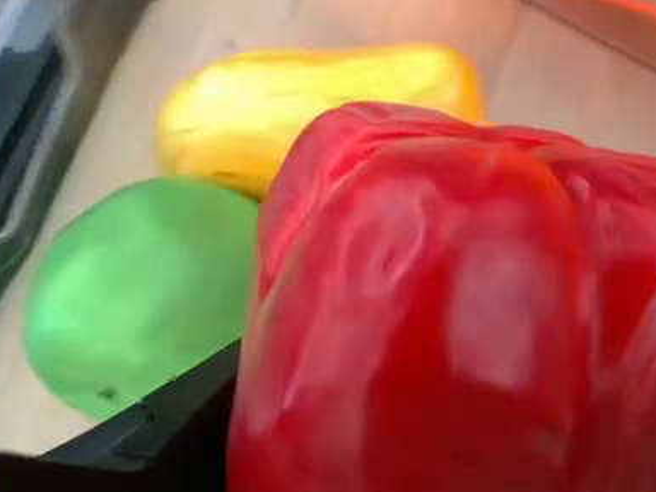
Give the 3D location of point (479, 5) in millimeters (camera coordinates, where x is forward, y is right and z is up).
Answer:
(229, 64, 102)

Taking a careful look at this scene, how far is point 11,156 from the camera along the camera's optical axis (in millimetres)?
257

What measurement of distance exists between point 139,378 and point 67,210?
12.9 centimetres

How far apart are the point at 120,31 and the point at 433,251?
24.5 centimetres

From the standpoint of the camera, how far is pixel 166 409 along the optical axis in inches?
3.01

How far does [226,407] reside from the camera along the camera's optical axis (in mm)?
79

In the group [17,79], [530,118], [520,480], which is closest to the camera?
[520,480]

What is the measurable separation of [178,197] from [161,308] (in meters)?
0.033

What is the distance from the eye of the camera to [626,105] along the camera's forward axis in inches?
8.25

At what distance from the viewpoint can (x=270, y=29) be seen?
247 mm

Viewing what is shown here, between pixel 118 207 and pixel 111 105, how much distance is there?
11.3cm

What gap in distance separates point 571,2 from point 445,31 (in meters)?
0.054

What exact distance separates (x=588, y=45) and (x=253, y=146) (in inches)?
5.70

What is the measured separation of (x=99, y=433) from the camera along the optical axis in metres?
0.071

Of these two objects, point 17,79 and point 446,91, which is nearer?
point 446,91

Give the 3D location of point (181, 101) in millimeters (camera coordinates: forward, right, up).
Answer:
(190, -47, 47)

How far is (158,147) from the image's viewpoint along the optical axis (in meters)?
0.195

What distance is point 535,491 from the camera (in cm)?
5.8

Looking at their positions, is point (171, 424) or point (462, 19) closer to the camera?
point (171, 424)

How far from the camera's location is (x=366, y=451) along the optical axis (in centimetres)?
6.1

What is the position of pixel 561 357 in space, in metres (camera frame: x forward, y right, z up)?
(0.057, 0.025, -0.012)

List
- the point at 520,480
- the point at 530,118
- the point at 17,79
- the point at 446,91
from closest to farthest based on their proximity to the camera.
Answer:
the point at 520,480
the point at 446,91
the point at 530,118
the point at 17,79

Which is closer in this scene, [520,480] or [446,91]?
[520,480]
